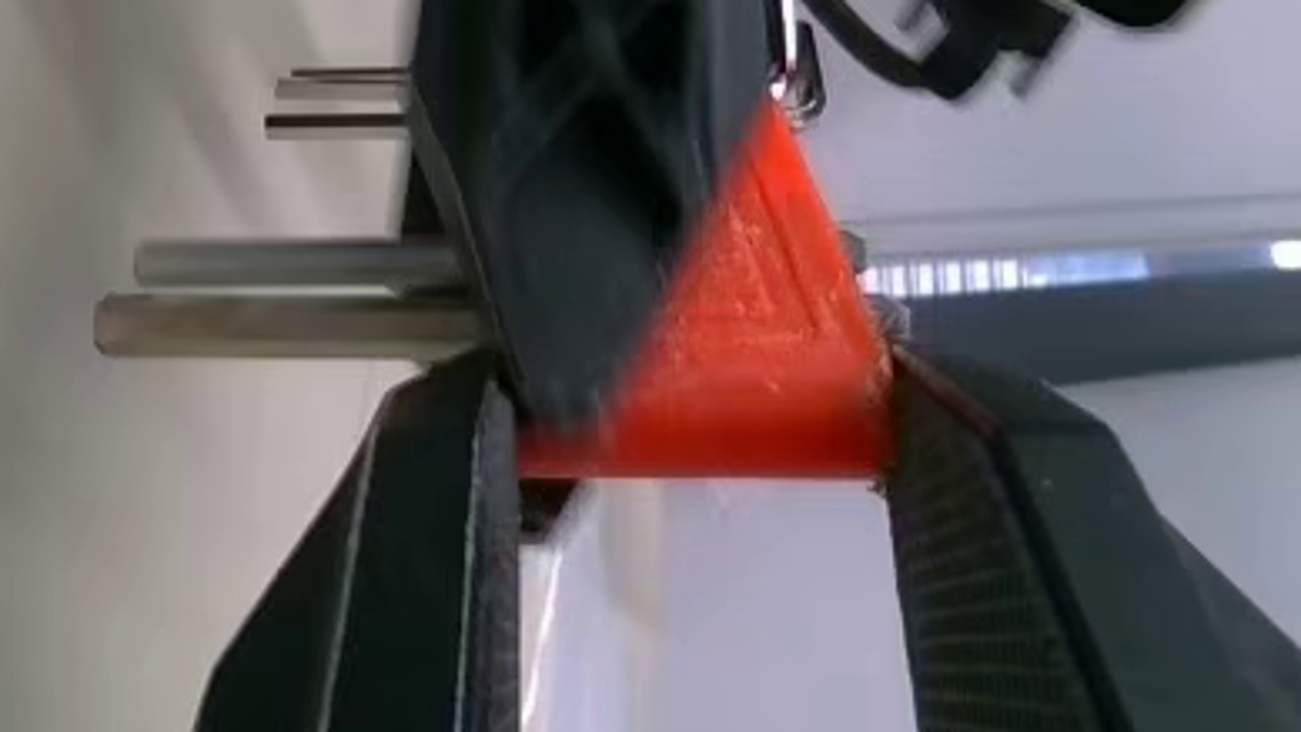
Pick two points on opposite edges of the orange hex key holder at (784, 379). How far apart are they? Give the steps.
Real span ≈ 1.9 cm
Edge pixels: (667, 298), (887, 450)
Span in the image = √((887 − 667)² + (450 − 298)²) = 267 px
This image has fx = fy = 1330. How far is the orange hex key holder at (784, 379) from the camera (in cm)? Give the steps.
Distance from the camera = focal length × real span ÷ span in the image = 1330 × 1.9 ÷ 267 = 9.5 cm
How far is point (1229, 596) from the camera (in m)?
0.067
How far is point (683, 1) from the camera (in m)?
0.097
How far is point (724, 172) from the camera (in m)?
0.101
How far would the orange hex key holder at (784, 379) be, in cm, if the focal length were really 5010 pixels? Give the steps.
Distance from the camera = focal length × real span ÷ span in the image = 5010 × 1.9 ÷ 267 = 35.7 cm
